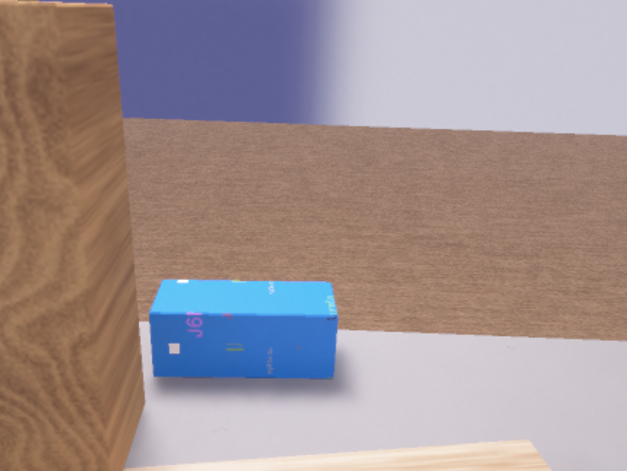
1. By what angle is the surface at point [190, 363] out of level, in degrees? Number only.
90
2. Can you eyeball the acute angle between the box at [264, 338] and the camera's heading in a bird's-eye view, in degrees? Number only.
85
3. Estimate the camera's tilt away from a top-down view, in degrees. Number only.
68
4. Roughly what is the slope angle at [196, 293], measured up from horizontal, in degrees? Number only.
0
